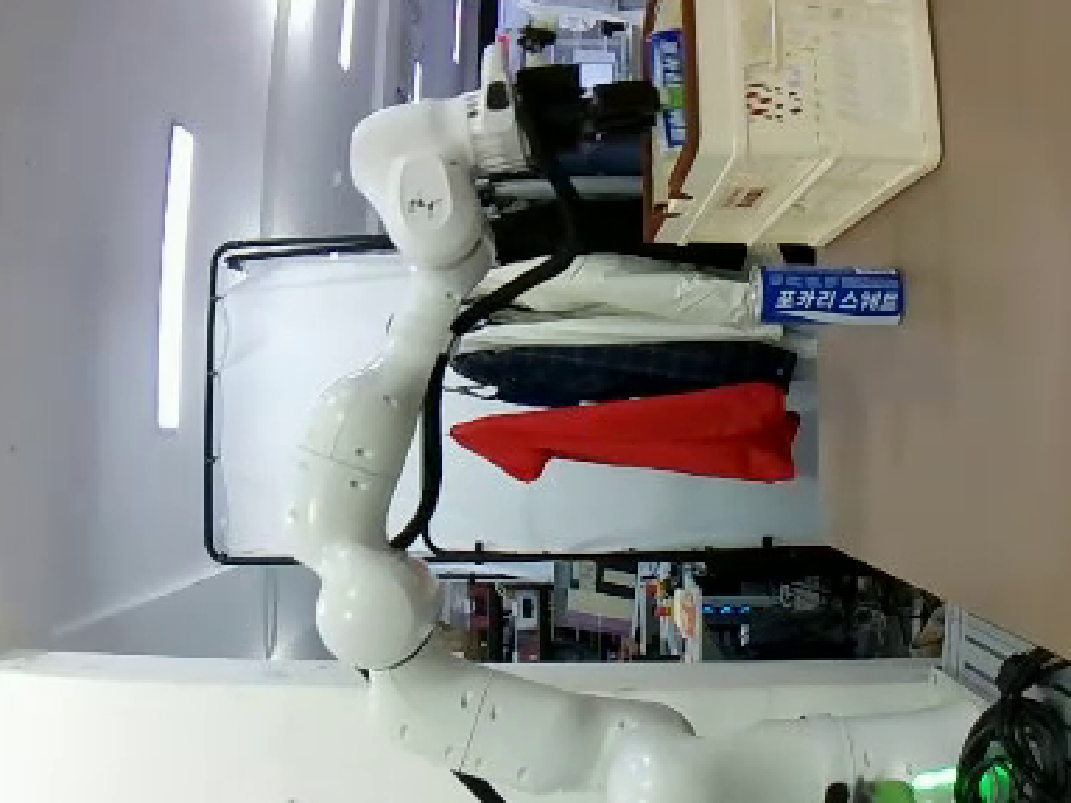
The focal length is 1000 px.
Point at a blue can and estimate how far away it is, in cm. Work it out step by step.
Position in the image: (795, 295)
Edge pixels: (762, 295), (904, 295)
Size in pixels = 904 - 762 = 142 px
Actual size ~ 12.7 cm
Distance = focal length * actual size / size in pixels = 1000 * 12.7 / 142 = 89.4 cm
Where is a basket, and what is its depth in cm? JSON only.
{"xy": [803, 104], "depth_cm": 73.0}
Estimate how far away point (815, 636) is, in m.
3.915
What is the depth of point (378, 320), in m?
2.800
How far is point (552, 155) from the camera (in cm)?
96.7
